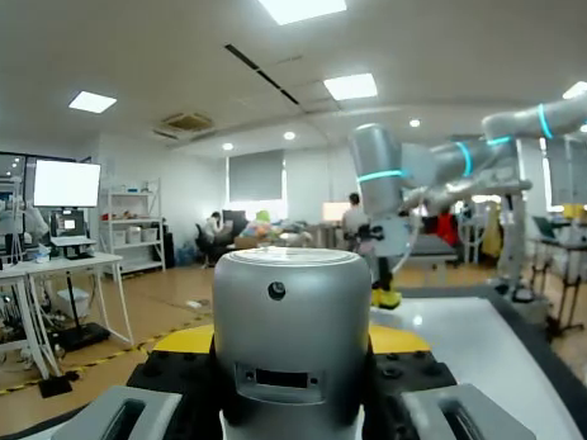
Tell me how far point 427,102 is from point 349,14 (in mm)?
2210

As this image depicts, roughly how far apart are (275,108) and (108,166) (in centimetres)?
315.8

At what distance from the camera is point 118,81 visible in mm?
2385

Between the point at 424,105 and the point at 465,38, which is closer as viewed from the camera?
the point at 465,38

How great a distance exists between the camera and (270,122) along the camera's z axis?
428.8cm

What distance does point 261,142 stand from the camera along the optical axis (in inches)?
203.08

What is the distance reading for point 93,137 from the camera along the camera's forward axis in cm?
384.8

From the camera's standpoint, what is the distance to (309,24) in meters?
1.902

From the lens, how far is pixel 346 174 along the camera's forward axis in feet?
16.888

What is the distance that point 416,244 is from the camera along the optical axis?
6.293 ft

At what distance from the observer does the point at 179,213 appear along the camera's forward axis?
5356 mm

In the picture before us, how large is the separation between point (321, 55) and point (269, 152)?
3.251 m

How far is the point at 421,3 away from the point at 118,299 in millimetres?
4408

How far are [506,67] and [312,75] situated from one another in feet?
7.949

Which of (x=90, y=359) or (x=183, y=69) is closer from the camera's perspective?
(x=90, y=359)

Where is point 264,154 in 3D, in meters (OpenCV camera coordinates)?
(-0.621, -1.399, 5.578)

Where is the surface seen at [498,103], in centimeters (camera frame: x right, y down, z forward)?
(314.6, -176.1, 292.9)

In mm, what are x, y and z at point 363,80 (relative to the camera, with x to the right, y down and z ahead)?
(854, -1708, 2904)

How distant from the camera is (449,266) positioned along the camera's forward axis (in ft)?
12.727

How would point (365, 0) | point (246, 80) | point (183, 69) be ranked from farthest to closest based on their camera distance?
point (246, 80) → point (183, 69) → point (365, 0)

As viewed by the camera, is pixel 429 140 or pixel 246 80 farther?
pixel 429 140

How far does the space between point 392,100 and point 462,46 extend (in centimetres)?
163.1

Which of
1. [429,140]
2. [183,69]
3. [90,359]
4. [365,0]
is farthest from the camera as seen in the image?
[429,140]
